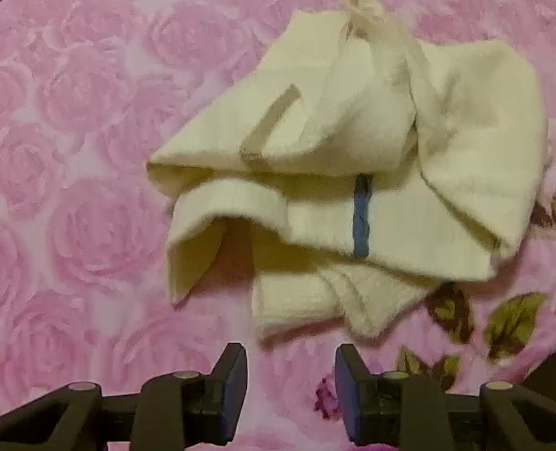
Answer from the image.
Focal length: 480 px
Can you estimate how far the spot at [194, 338] is from the spot at [149, 130] in centimetres? Leave out the unit.
Answer: 23.7
The spot at [71, 55] and the spot at [194, 338]: which one is nearer to the camera?
Answer: spot at [194, 338]
Which is nearer in depth, the spot at [435, 20] or the spot at [135, 185]?
Answer: spot at [135, 185]
For the spot at [196, 250] and the spot at [50, 182], whose distance to the camera is larger?
Answer: spot at [50, 182]
Give me the depth of the spot at [149, 130]. (Unit: centimetres) Leave out the unit.
Answer: 49.0
